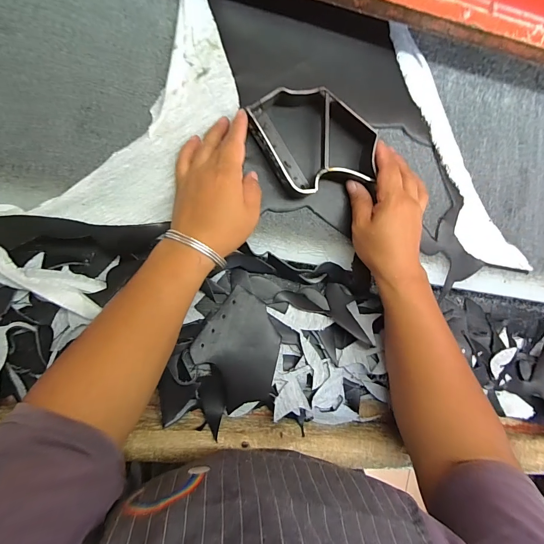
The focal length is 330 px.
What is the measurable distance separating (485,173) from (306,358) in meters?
0.324

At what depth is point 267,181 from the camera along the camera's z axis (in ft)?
1.238

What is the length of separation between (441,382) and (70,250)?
1.368 feet

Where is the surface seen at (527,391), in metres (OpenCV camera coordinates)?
(0.343, 0.160, 0.447)

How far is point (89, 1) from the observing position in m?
0.340

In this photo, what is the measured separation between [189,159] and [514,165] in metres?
0.409

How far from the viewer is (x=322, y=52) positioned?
1.248ft

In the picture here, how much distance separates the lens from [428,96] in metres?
0.398

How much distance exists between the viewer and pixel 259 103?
0.341m

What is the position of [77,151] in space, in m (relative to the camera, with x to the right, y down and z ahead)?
(-0.200, -0.124, 0.343)

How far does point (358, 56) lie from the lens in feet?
1.271

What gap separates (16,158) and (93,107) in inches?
3.60

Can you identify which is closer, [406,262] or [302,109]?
[406,262]

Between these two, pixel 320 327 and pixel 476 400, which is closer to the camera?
pixel 476 400

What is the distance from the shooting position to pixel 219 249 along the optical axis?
1.031 feet

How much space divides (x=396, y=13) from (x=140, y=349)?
406mm

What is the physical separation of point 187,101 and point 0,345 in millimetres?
309

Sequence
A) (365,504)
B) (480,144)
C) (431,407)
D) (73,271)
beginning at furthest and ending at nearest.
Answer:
(480,144), (73,271), (431,407), (365,504)

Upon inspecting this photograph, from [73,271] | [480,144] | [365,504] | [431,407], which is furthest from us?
[480,144]

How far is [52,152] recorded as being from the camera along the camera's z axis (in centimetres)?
34.0

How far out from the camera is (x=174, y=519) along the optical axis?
0.209 metres

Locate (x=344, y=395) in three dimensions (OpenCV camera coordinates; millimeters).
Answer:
(88, 151, 407)

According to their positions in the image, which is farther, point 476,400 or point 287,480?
point 476,400
